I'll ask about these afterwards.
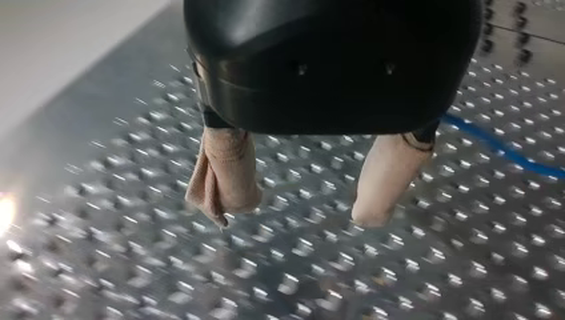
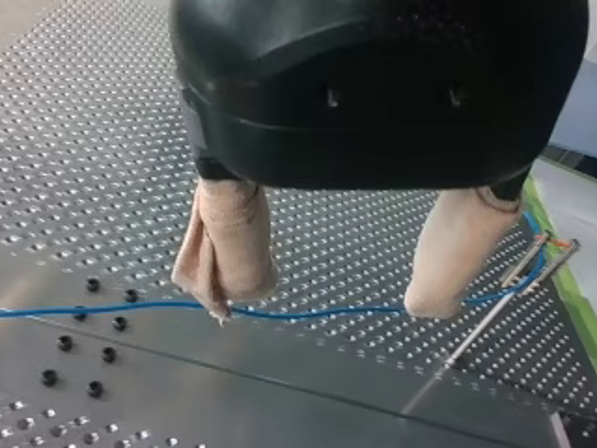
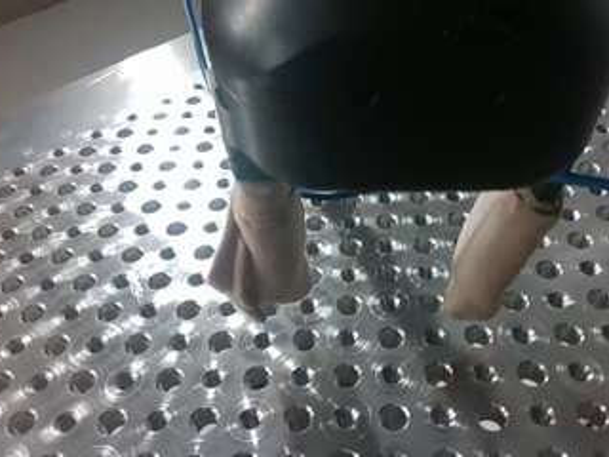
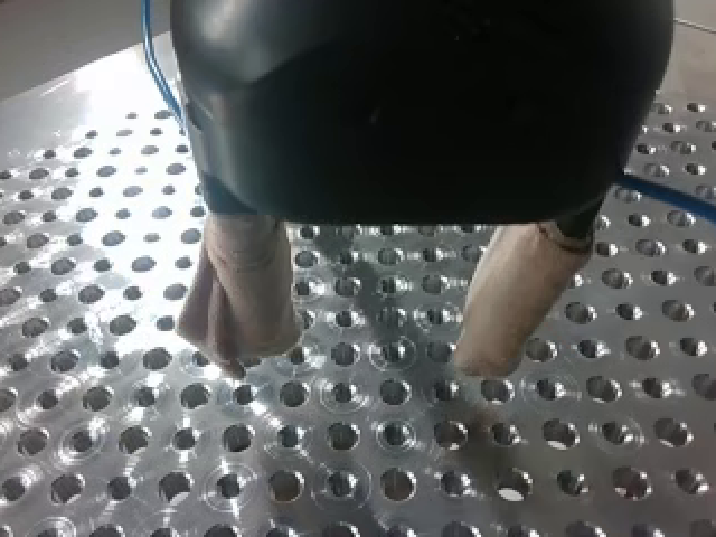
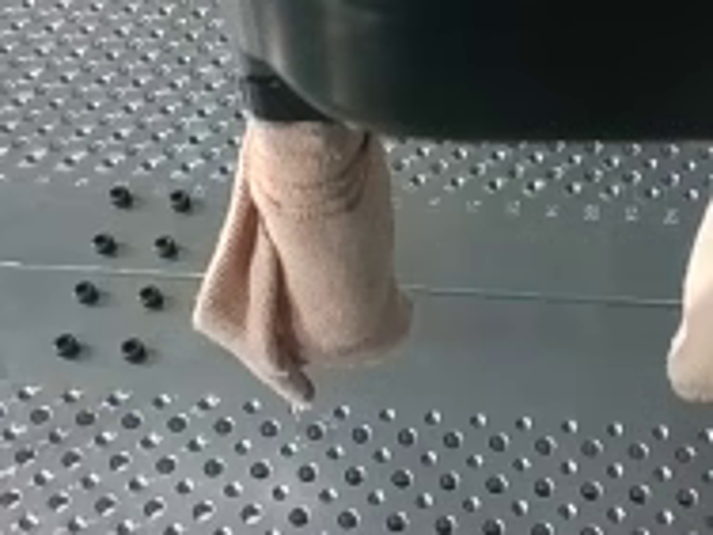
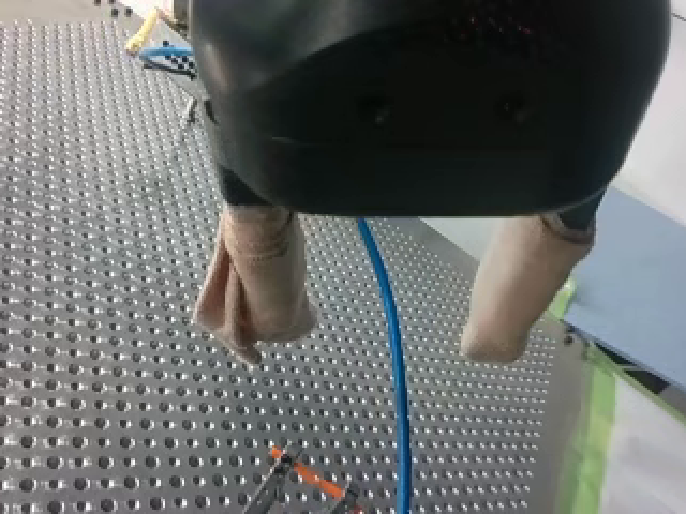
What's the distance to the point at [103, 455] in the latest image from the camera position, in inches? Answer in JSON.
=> {"result_in": 15.8}
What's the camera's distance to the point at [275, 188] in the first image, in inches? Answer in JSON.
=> {"result_in": 8.4}
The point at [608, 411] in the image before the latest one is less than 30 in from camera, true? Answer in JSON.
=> {"result": true}
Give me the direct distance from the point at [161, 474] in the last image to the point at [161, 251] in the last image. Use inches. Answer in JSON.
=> {"result_in": 8.8}
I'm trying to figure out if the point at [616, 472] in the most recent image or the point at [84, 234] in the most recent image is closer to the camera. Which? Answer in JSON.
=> {"result": "point at [84, 234] in the most recent image"}
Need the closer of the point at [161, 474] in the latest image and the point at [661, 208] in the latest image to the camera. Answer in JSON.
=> {"result": "point at [161, 474] in the latest image"}
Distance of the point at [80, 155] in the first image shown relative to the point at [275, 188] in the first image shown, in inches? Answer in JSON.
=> {"result_in": 4.1}
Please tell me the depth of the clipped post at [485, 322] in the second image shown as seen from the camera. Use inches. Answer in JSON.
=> {"result_in": 20.3}
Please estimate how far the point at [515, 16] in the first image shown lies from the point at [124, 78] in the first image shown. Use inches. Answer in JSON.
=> {"result_in": 13.6}
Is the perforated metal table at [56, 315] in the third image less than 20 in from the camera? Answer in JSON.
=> {"result": true}
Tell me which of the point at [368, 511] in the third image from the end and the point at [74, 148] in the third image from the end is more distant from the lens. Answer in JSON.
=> {"result": "point at [74, 148] in the third image from the end"}
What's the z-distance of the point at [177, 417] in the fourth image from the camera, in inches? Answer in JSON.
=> {"result_in": 7.4}
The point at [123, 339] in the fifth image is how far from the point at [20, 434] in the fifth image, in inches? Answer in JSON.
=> {"result_in": 2.4}
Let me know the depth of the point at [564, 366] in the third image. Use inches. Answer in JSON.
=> {"result_in": 6.8}
